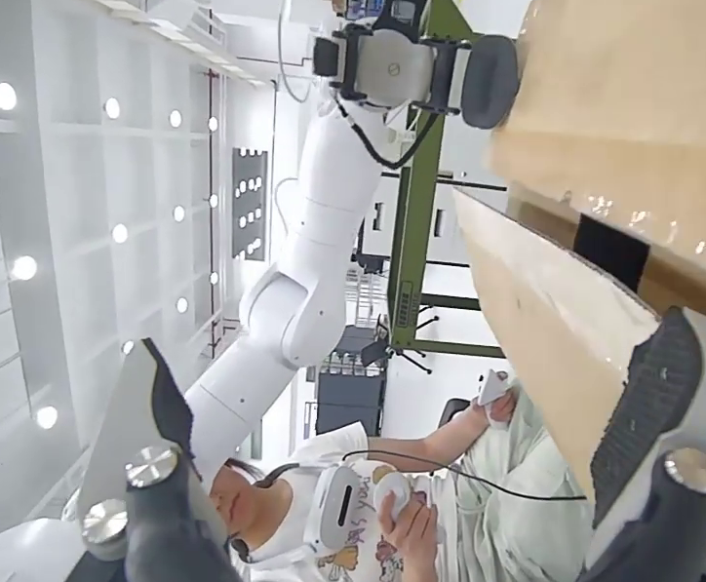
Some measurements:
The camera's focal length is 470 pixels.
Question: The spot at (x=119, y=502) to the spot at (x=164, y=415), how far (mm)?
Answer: approx. 21 mm

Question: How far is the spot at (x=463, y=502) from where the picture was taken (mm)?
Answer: approx. 858 mm

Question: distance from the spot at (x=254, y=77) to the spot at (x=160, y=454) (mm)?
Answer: approx. 7788 mm

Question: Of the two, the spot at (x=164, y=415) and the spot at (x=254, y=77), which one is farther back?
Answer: the spot at (x=254, y=77)

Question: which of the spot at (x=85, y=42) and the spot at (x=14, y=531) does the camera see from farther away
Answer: the spot at (x=85, y=42)

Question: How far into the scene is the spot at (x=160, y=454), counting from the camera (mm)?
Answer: approx. 86 mm

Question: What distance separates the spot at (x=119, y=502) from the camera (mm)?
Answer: approx. 85 mm

